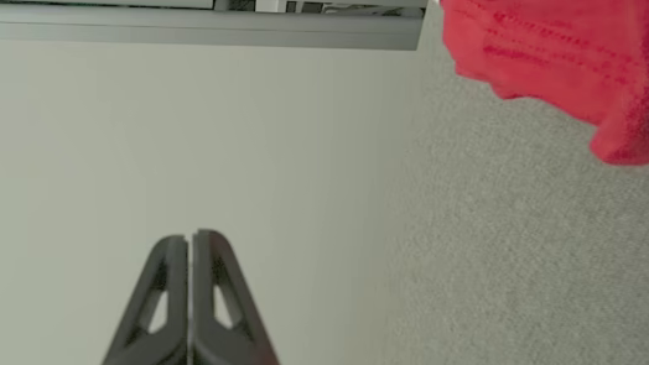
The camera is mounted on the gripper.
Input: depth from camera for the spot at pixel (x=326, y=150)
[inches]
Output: I'd say 29.9 in.
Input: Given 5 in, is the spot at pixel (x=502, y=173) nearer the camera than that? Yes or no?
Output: No.
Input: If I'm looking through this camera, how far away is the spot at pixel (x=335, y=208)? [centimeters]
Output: Estimated at 79.4 cm.
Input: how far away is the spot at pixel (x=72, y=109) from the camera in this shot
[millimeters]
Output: It's roughly 681 mm from the lens.
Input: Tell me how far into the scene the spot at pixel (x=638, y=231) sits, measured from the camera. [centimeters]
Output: The depth is 20.2 cm.
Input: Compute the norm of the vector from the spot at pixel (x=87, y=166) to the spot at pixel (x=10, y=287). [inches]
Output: Estimated: 8.7 in.
